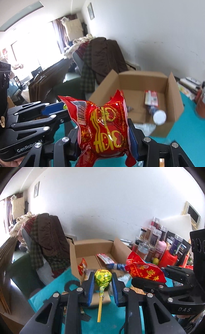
between the blue-and-white tube at x=157, y=114 and the red snack packet at x=102, y=127 which is further from camera
Options: the blue-and-white tube | the red snack packet
Answer: the blue-and-white tube
closer one? the box at x=141, y=88 / the point at x=104, y=29
Options: the box at x=141, y=88 | the point at x=104, y=29
Answer: the box at x=141, y=88
Is the point at x=126, y=59 less than 0.5 m from the camera?
Options: Yes | No
Answer: No
The point at x=140, y=103 and the point at x=54, y=65: how much farther off is the second one?
Options: 1.046 m | 0.721 m | 1.518 m | 0.496 m
Answer: 0.721 m
Would you say the point at x=38, y=26 sits under 2 m away from the camera?
Options: Yes | No
Answer: No
